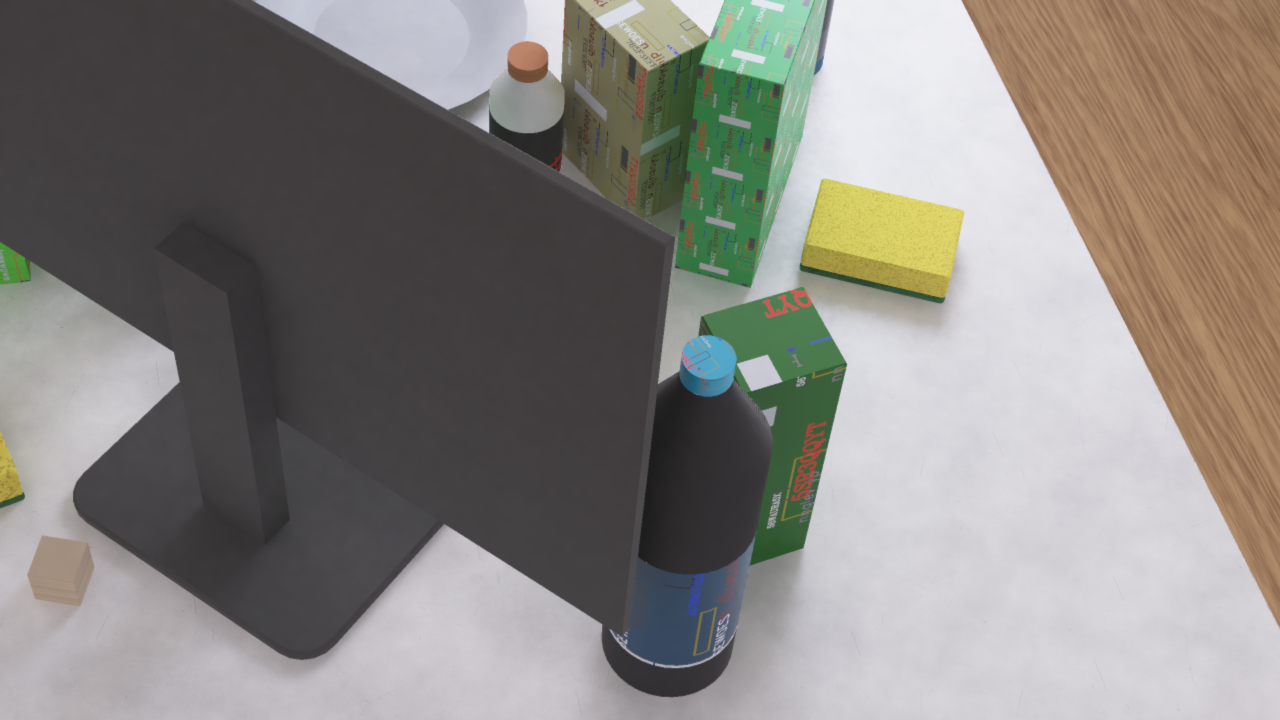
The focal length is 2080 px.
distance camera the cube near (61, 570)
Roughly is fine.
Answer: about 135 centimetres
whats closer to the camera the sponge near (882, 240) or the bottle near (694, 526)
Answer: the bottle
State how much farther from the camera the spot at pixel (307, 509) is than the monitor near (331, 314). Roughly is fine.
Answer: about 23 centimetres
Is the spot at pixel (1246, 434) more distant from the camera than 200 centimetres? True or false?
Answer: true
